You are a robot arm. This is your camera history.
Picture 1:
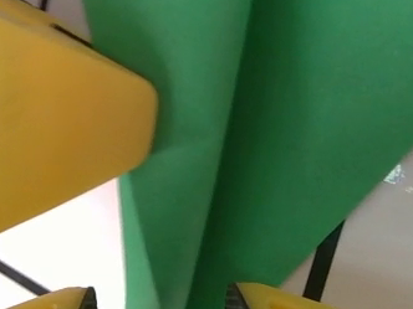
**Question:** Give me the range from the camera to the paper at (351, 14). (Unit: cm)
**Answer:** 10.8 centimeters.

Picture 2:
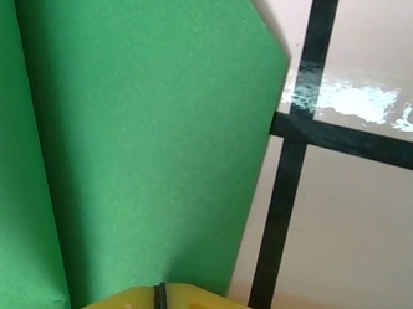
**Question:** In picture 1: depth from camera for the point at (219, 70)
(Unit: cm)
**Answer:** 9.3 centimeters.

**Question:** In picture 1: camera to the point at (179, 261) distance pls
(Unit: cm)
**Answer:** 10.7 centimeters.

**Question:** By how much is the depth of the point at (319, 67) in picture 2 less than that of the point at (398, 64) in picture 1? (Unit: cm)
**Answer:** 2.6 centimeters.

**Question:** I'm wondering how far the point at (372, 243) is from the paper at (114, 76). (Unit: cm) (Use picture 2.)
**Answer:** 5.3 centimeters.

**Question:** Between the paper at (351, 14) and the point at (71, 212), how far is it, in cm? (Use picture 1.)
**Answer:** 9.1 centimeters.

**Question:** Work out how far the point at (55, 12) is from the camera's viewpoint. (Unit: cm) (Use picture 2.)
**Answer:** 9.6 centimeters.

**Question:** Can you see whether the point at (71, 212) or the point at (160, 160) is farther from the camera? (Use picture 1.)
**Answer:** The point at (71, 212).

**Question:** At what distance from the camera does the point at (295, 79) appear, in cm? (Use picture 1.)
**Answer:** 11.3 centimeters.

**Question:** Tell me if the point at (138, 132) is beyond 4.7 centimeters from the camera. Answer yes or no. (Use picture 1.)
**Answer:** Yes.

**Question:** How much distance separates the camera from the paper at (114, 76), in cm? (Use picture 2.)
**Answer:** 9.2 centimeters.

